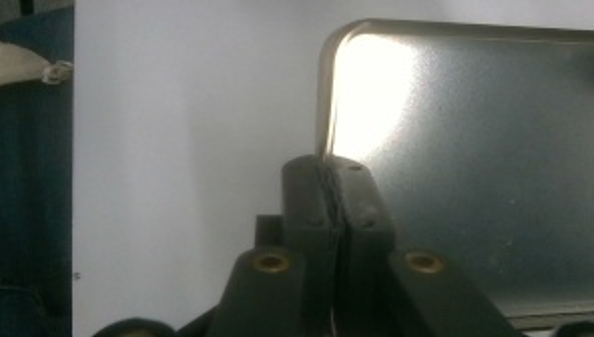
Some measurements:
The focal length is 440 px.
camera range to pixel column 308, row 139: 21.4 centimeters
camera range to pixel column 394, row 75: 15.2 centimeters
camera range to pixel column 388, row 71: 15.1 centimeters
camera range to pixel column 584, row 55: 16.6 centimeters
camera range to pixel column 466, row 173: 16.3 centimeters
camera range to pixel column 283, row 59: 22.7 centimeters
